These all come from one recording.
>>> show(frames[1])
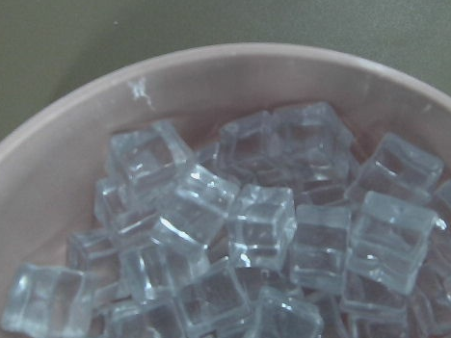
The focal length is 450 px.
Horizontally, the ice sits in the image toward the left.
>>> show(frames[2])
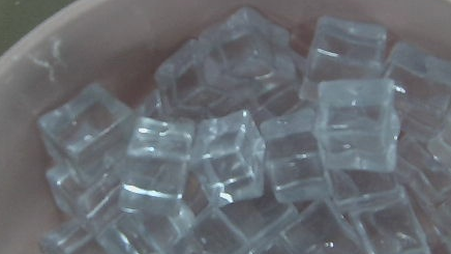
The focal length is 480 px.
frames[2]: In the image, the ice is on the right.
